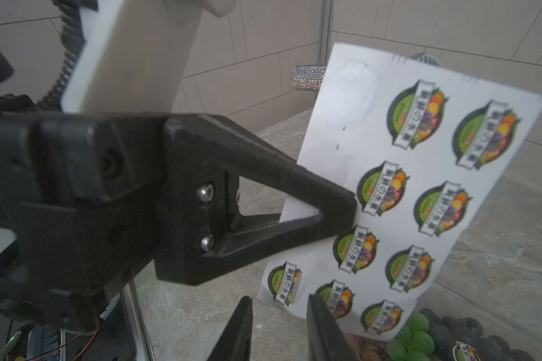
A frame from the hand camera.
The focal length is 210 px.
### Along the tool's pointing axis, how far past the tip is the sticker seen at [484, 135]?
18 millimeters.

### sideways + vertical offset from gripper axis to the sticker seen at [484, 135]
Right 77 millimeters / up 68 millimeters.

